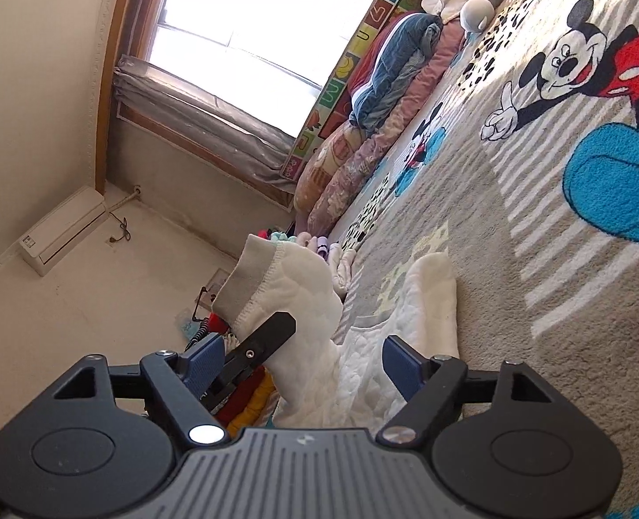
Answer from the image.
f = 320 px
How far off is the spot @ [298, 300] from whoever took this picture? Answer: The spot @ [298, 300] sits about 0.22m away.
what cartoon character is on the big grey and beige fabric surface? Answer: it has mickey mouse on it.
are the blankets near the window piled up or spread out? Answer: piled
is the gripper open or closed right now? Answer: the gripper is open, with its jaws spread apart.
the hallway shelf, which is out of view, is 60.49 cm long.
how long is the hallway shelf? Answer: the hallway shelf is 60.49 cm long.
